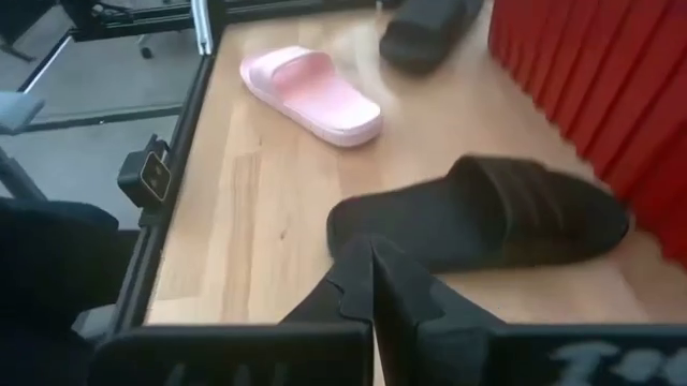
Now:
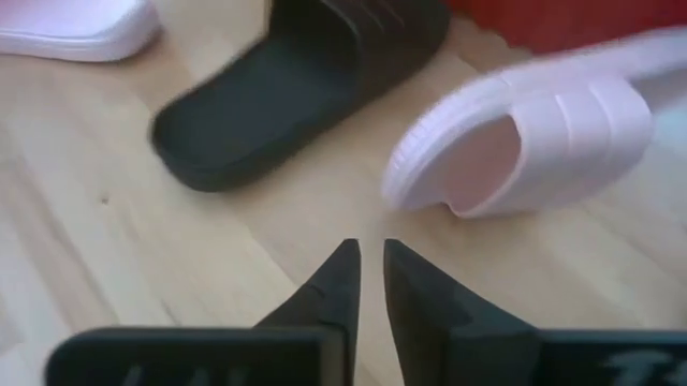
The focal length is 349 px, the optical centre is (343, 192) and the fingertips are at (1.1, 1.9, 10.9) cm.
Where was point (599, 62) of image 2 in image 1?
out of view
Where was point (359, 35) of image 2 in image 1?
[510, 220]
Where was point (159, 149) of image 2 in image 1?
[329, 226]
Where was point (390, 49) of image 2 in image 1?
[538, 238]
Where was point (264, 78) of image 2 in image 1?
[425, 211]
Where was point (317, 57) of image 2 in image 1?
[472, 213]
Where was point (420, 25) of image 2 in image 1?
[583, 228]
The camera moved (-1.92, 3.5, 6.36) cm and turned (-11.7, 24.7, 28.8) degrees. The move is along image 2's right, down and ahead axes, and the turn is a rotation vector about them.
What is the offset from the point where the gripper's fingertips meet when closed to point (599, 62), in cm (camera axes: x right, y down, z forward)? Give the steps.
Same point in image 1: out of view, so can't triangulate
Depth ~ 17.8 cm
Right of the camera ~ 13.3 cm
Down from the camera ~ -6.7 cm
Offset = (right, down, depth) - fingertips = (13.3, -6.7, 17.8) - (1.1, 1.9, 10.9) = (12.2, -8.6, 6.9) cm
Would closing now pinch that exact spot? no
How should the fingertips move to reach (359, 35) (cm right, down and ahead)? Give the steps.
Same point in image 1: (510, 220)
Lens distortion: small
Without the rotation = (510, 220) rotated by (11.7, -24.7, -28.8) degrees = (332, 109)
Parallax in y = 109 - 35 = 74 px
Pixels from centre = 109 - 192 = -83 px
Depth = (focal length * move down - pixels from centre * move ahead) / parallax = (349 * 3.5 - (-83) * 6.36) / 74 = (1221.5 - (-527.88)) / 74 = 1749.38 / 74 = 23.6 cm
Right of the camera = (x - centre x) * depth / focal length = (359 - 343) * 23.6 / 349 = 1.1 cm
Down from the camera = (y - centre y) * depth / focal length = (35 - 192) * 23.6 / 349 = -10.6 cm
Offset = (right, down, depth) - fingertips = (1.1, -10.6, 23.6) - (1.1, 1.9, 10.9) = (0.0, -12.5, 12.7) cm
Would closing now pinch that exact spot? no
